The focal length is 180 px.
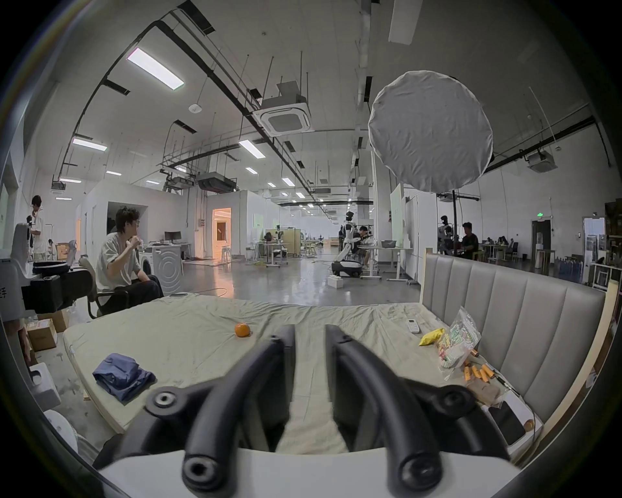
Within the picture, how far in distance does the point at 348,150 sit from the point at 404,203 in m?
4.720

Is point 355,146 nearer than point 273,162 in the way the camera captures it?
Yes

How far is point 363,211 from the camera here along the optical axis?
6.909m

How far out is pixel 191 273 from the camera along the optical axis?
14.402 feet

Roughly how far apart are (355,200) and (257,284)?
5.199m

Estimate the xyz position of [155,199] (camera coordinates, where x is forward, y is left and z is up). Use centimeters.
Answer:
(529.3, 603.1, 193.8)

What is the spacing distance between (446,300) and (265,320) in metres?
0.977

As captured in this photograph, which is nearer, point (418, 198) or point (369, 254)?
point (418, 198)

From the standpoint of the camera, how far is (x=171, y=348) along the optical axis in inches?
21.72

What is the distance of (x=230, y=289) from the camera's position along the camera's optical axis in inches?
126.67

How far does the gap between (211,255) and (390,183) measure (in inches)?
293.66

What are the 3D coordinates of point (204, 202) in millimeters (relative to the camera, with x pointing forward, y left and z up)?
(7158, 4781, 2099)

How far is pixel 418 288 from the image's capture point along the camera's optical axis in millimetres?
2966

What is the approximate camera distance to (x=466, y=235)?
3127 mm

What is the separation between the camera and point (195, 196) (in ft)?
21.898

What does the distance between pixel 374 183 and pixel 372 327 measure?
19.241 ft

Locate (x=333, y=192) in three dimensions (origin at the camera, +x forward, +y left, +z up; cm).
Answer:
(747.0, -92.2, 238.7)

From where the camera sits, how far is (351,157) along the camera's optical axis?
23.647ft

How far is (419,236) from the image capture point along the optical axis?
3108mm

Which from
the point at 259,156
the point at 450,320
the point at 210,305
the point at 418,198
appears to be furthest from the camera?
the point at 259,156

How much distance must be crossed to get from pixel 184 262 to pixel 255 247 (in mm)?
2894

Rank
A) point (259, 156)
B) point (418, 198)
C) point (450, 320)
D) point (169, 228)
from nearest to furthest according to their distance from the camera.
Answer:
point (450, 320) < point (418, 198) < point (259, 156) < point (169, 228)

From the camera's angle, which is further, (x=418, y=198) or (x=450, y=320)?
(x=418, y=198)
